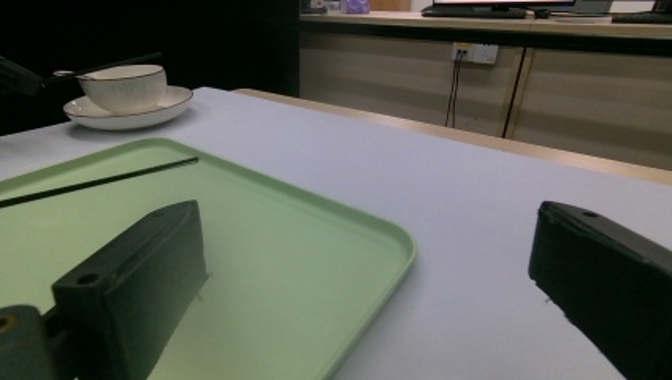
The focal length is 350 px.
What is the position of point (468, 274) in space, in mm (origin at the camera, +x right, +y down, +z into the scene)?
(94, 60, 243)

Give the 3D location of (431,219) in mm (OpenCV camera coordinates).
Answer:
(84, 26, 300)

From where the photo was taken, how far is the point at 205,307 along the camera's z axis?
21.4 centimetres

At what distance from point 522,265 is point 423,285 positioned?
7.8cm

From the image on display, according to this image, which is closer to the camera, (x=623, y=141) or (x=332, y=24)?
(x=623, y=141)

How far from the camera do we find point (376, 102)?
1.76 meters

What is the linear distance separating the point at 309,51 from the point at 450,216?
176.0cm

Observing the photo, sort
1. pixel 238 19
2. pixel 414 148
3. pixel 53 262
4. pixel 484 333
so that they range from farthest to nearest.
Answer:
pixel 238 19
pixel 414 148
pixel 53 262
pixel 484 333

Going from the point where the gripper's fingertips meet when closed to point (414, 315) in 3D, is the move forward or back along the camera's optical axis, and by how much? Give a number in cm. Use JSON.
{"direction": "forward", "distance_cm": 10.0}

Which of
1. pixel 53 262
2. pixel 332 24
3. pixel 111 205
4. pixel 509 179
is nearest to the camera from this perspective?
pixel 53 262

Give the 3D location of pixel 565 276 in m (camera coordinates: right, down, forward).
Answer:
(0.056, 0.021, 0.083)

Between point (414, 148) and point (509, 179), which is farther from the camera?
point (414, 148)

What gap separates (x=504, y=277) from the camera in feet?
0.78

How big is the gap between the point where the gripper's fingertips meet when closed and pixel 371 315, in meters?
0.11

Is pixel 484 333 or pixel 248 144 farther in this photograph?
pixel 248 144

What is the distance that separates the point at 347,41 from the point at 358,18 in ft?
0.47

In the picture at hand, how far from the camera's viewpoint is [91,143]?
45.2 centimetres

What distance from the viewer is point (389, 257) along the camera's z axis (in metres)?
0.25

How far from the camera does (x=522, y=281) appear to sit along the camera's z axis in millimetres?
236

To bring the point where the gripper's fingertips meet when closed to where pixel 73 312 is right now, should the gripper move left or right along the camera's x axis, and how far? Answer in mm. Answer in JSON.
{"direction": "left", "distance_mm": 51}

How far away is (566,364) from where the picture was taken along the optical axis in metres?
0.18

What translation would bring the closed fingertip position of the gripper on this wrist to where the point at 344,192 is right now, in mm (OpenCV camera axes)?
(0, -4, 227)

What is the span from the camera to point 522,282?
23.5 centimetres

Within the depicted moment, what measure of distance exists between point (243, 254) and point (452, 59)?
1.47m

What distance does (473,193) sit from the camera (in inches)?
13.26

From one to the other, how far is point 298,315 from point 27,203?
0.30m

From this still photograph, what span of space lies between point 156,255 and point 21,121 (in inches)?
33.95
